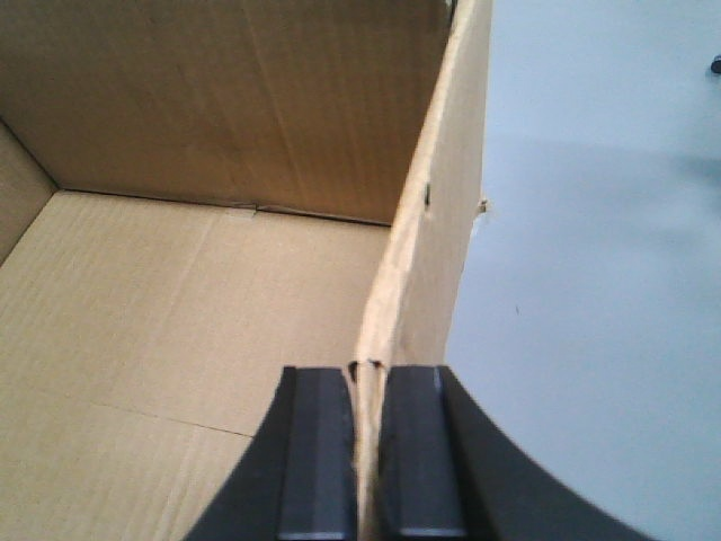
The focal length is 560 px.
Determine whether the spot at pixel column 397, row 367 is located at a distance greater than 21 centimeters from the camera. Format: JSON
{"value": false}
For this image, determine the depth of the spot at pixel column 144, row 91. Use cm. No need to be exact. Format: JSON
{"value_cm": 31}
In this picture, how far from the camera is the spot at pixel column 283, row 77 (cm)? No need to be exact. Format: JSON
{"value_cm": 28}
Guess how far the spot at pixel column 395, row 176 is from the lens. Use cm. No need to be exact. Format: JSON
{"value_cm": 32}
So which is further, the spot at pixel column 279, row 389 or the spot at pixel column 400, row 505? Format: JSON
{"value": "spot at pixel column 279, row 389"}
Tell me the distance between the camera and the spot at pixel column 282, row 432. Use cm. No need to be exact. Format: JSON
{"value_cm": 9}
From the spot at pixel column 144, row 91, how far is the spot at pixel column 395, row 176 (cm)? No need to be exact. Format: JSON
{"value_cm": 15}
